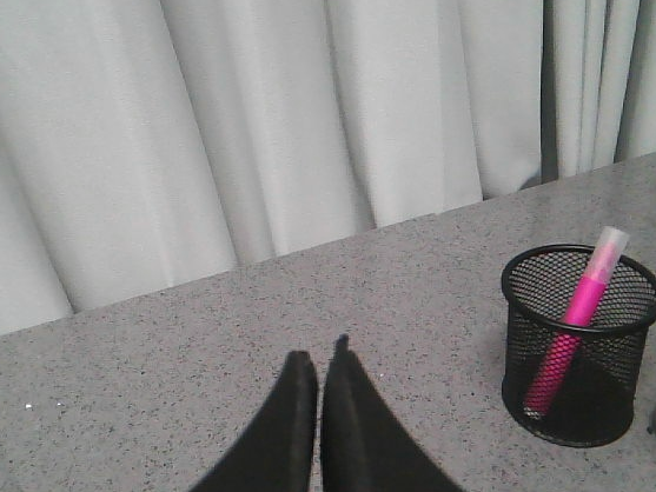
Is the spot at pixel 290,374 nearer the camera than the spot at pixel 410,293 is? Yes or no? yes
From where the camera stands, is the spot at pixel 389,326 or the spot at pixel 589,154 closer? spot at pixel 389,326
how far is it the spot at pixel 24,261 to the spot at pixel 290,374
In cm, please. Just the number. 48.5
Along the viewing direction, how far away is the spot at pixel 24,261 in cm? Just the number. 50.9
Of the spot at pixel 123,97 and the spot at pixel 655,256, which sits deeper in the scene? spot at pixel 655,256
